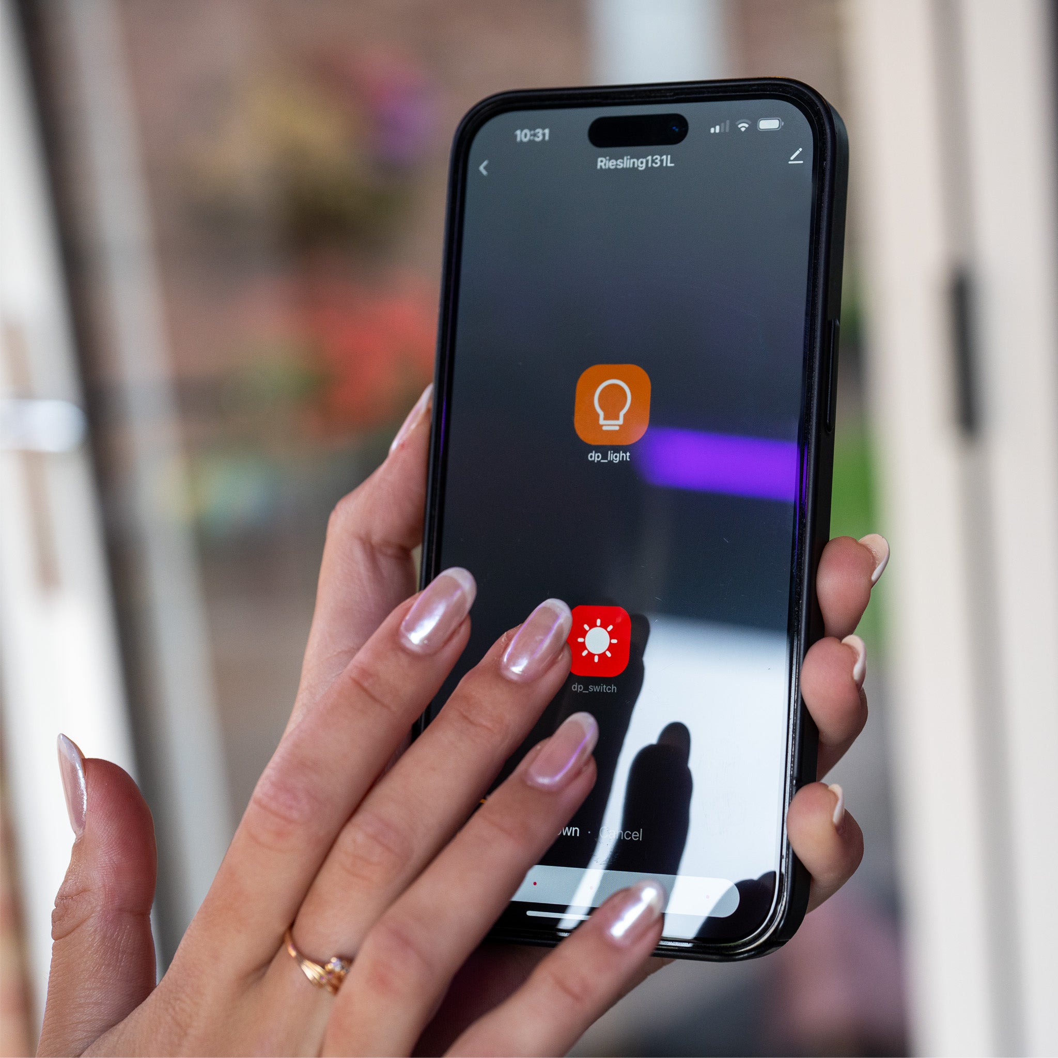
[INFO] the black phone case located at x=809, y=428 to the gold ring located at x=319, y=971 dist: 131 mm.
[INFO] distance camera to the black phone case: 293 mm.
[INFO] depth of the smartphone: 302 mm.
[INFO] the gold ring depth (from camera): 265 mm.
